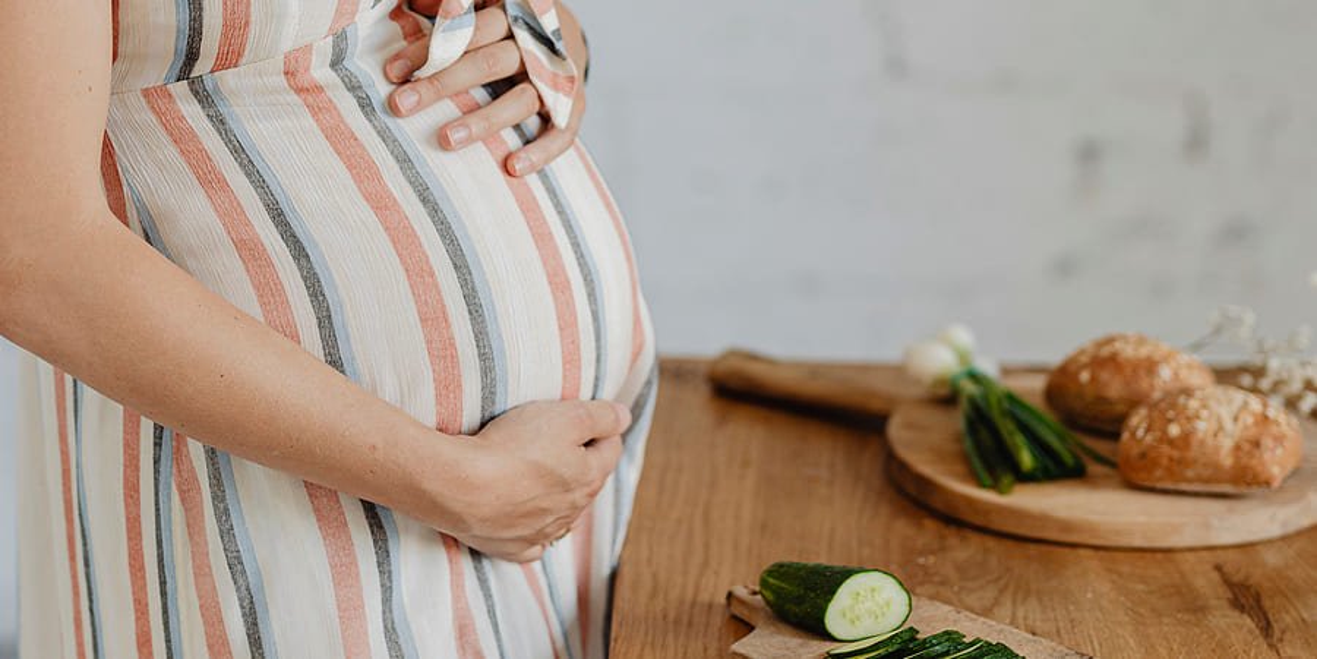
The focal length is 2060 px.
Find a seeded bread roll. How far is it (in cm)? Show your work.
Position in the image: (1209, 442)
Edges: (1118, 445), (1301, 440)
Span in pixels = √((1301 - 1118)² + (445 - 440)²) = 183 px
Physical span ≈ 10.5 cm
Distance = focal length × physical span / span in pixels = 2060 × 10.5 / 183 = 118.2 cm
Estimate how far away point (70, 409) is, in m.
1.023
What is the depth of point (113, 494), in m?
0.990
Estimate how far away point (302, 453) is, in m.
0.900
